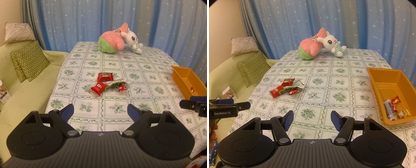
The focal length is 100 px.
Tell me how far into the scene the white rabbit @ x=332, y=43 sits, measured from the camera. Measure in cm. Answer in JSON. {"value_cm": 55}
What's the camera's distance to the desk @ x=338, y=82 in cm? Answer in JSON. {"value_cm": 42}
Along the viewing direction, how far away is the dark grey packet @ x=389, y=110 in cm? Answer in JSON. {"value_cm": 24}
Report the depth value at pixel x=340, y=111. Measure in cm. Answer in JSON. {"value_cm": 31}
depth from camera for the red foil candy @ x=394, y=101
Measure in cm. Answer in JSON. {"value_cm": 27}
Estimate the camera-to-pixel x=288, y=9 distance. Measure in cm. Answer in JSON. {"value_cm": 74}
